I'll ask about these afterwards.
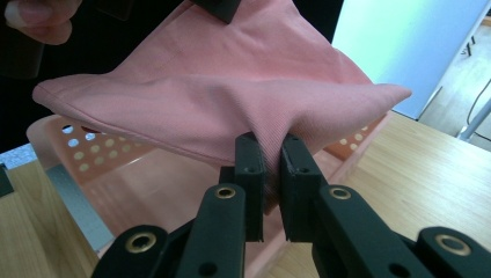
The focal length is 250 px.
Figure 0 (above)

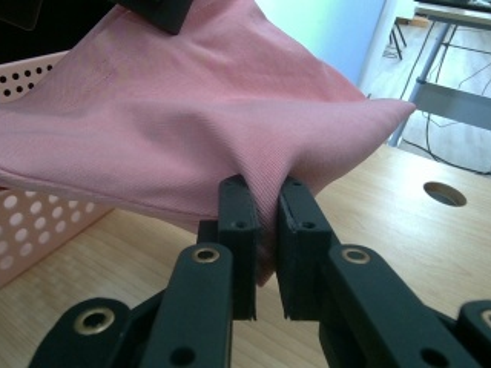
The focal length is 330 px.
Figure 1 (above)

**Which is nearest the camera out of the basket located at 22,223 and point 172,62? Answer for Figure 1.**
Point 172,62

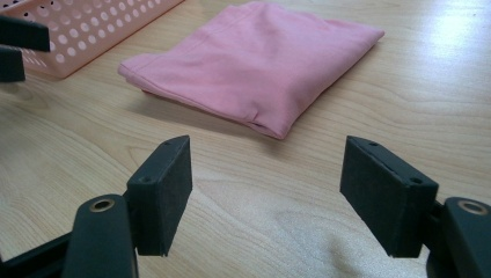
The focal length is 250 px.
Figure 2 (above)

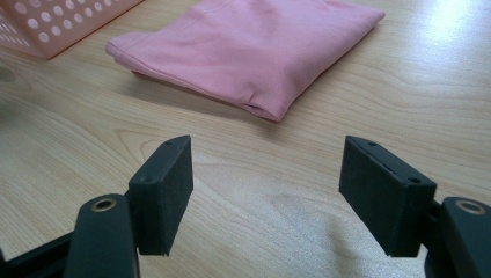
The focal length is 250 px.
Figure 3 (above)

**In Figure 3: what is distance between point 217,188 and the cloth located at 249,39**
0.11 meters

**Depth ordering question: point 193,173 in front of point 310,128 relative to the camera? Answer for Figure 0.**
No

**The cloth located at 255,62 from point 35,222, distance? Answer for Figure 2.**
0.19 meters

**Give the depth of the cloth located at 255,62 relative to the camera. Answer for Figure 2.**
0.19 meters

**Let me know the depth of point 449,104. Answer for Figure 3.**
0.16 meters

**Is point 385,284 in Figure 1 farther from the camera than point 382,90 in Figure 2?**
No

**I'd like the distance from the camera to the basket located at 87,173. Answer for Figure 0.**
0.26 meters

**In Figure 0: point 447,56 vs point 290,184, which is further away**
Point 447,56

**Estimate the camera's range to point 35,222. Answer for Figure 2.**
0.16 meters

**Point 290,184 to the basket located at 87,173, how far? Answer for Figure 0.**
0.26 meters

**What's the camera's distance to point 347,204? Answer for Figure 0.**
0.06 meters

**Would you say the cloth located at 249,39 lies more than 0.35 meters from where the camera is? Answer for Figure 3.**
No

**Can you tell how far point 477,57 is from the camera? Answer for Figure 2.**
0.20 meters

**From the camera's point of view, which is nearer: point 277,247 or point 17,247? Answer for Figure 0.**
Point 277,247

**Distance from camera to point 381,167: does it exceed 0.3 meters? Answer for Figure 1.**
Yes

